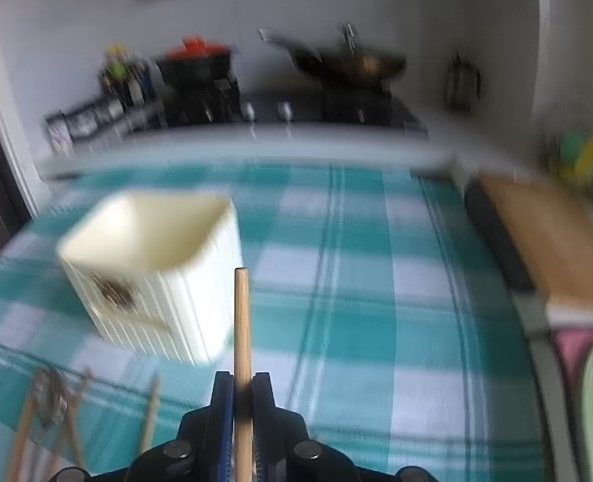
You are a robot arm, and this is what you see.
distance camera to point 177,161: 71.9 centimeters
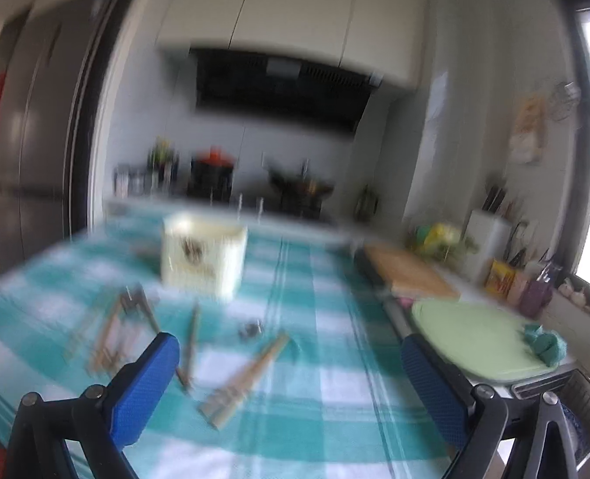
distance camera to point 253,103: 126.1 centimeters
